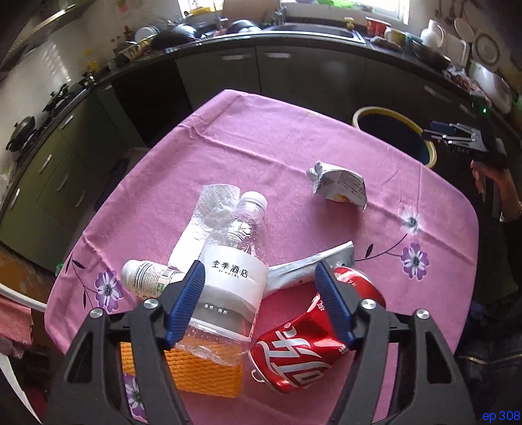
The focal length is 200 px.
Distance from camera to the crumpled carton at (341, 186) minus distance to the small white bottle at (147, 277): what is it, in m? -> around 0.047 m
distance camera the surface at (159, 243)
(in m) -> around 0.237 m
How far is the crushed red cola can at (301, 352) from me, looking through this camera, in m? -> around 0.108 m
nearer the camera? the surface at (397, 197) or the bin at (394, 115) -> the surface at (397, 197)
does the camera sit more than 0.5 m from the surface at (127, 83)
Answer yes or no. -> yes
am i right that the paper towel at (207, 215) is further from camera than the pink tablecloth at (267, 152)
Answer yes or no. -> no
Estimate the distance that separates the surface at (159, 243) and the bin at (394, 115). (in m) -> around 0.610 m
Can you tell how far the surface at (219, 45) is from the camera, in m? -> around 0.566 m
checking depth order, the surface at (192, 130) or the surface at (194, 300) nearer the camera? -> the surface at (194, 300)
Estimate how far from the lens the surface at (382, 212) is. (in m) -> around 0.224 m
